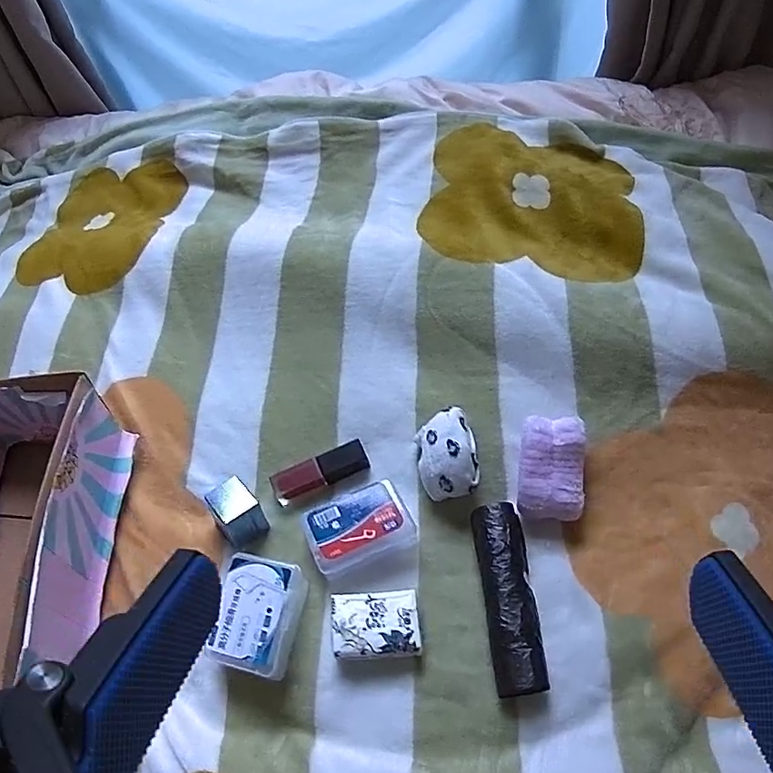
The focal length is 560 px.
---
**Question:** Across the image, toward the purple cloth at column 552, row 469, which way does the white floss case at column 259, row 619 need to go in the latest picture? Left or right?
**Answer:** right

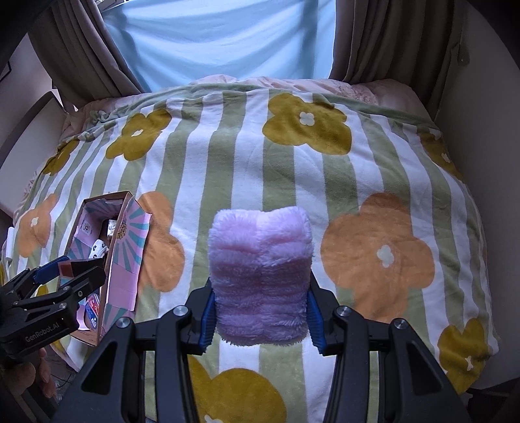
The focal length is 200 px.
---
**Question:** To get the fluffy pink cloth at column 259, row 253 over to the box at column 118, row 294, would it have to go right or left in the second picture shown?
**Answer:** left

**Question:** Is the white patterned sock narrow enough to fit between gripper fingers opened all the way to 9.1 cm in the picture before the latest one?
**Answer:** yep

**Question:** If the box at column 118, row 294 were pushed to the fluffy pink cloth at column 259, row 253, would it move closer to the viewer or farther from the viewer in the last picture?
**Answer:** closer

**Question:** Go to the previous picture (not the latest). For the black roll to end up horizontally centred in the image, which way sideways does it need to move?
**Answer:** left

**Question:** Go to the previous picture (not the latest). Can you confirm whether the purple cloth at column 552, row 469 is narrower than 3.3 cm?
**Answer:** nope

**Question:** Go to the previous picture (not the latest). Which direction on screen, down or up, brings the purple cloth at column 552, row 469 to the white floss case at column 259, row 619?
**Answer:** down

